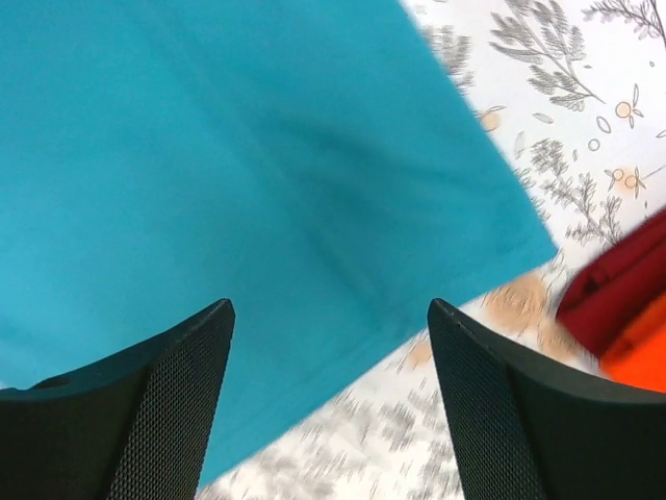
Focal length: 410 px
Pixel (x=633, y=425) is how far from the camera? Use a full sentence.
In camera coordinates, pixel (x=633, y=425) has a depth of 4.8 cm.
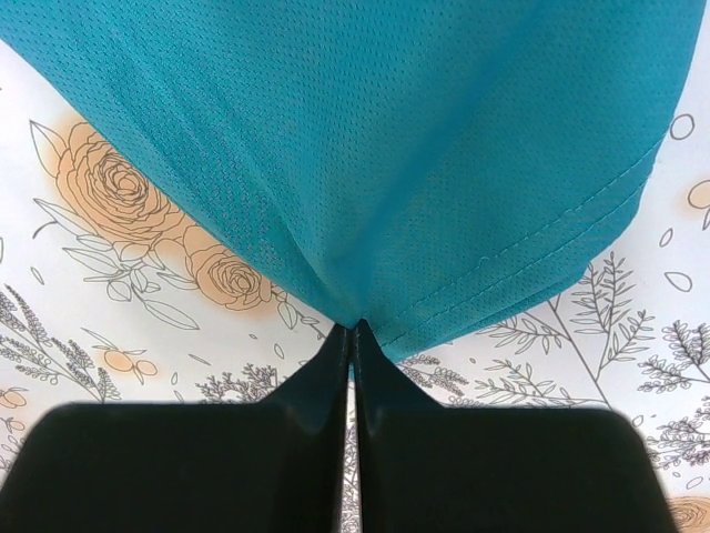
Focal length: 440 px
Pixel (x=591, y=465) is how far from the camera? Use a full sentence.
In camera coordinates, pixel (x=591, y=465) has a depth of 3.1 cm.
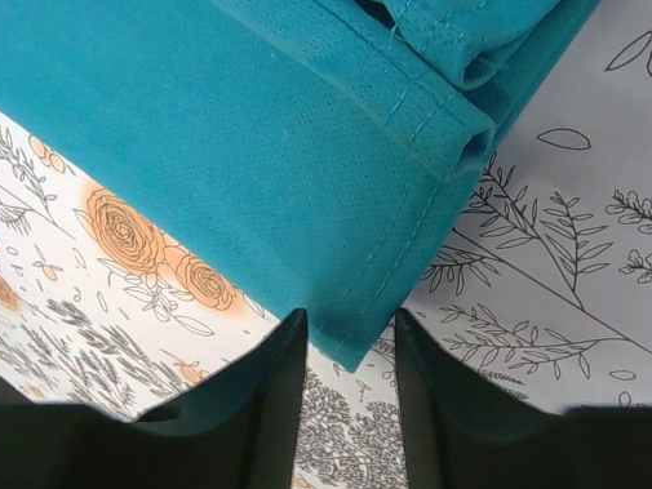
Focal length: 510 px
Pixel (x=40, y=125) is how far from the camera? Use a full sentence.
In camera coordinates, pixel (x=40, y=125) has a depth of 18.2 cm.
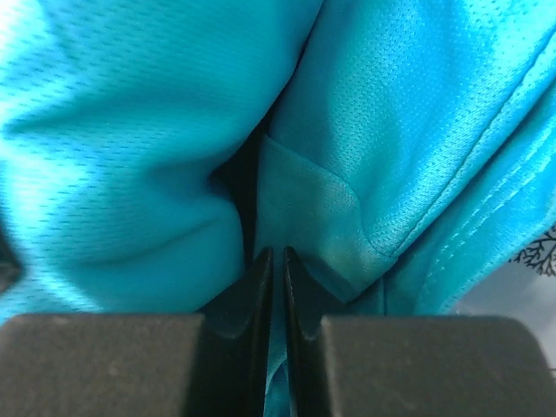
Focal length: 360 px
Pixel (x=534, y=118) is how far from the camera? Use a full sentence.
In camera coordinates, pixel (x=534, y=118) has a depth of 8.0 cm.
